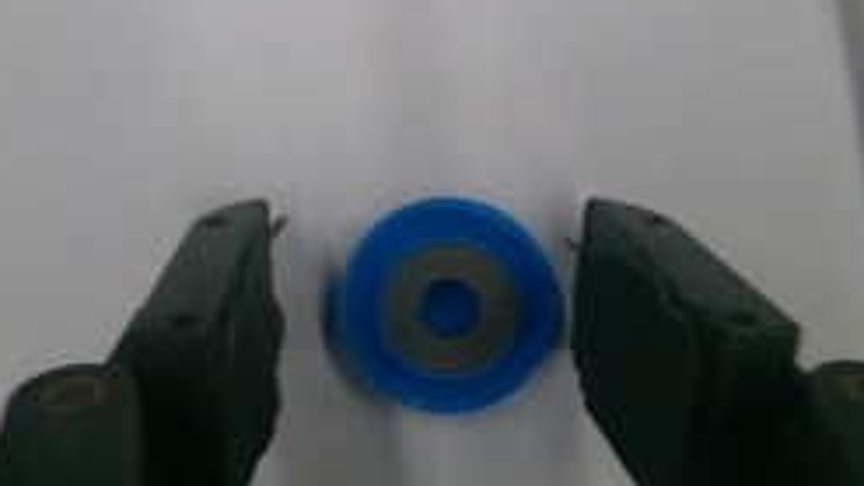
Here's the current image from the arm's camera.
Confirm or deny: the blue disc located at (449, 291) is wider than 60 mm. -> No
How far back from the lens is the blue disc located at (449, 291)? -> The depth is 10.3 cm.
